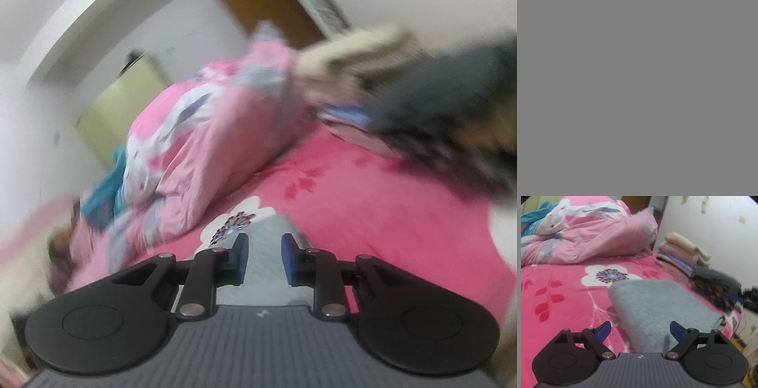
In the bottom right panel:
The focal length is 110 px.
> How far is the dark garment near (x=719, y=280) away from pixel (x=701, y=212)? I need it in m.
They're about 1.438 meters apart.
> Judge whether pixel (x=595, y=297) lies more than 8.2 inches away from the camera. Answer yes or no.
yes
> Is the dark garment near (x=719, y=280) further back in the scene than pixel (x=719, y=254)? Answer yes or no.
no
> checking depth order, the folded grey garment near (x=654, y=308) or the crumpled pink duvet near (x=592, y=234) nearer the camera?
The folded grey garment sits closer.
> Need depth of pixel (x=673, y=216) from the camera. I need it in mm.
Maybe 1495 millimeters.
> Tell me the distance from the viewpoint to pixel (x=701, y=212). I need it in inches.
Close to 41.9 inches.
